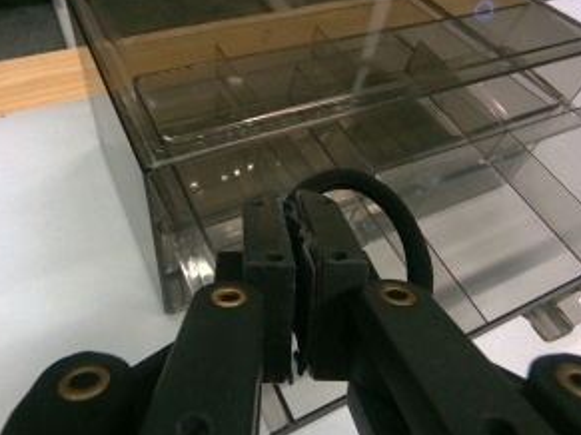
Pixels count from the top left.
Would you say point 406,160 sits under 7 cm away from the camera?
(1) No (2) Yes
(1) No
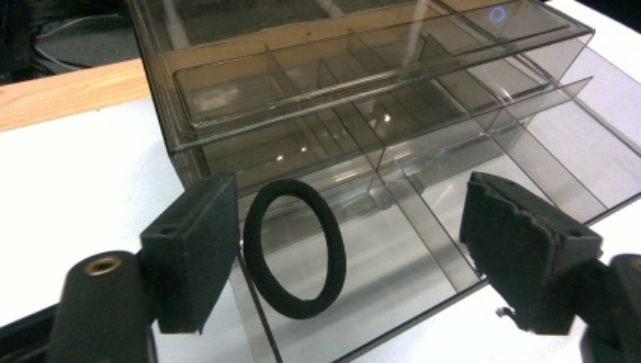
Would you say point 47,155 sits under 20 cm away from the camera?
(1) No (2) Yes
(1) No
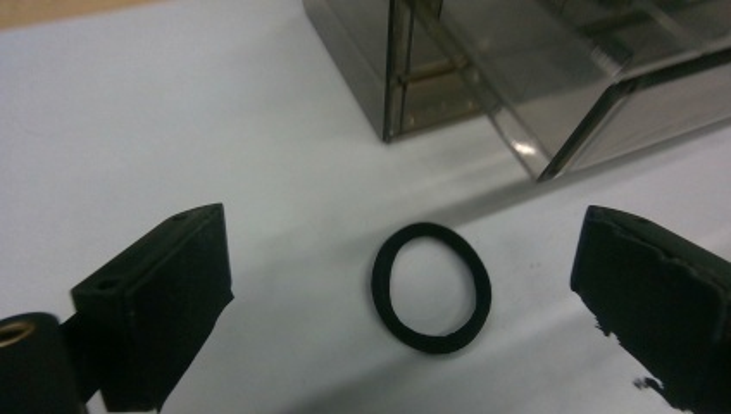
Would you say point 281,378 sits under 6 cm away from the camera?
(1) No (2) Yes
(1) No
